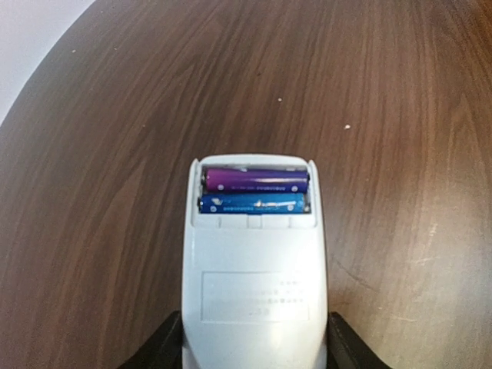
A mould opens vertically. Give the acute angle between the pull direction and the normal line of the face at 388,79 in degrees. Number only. 0
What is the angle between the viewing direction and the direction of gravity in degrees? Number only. 28
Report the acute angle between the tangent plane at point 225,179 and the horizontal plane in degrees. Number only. 16
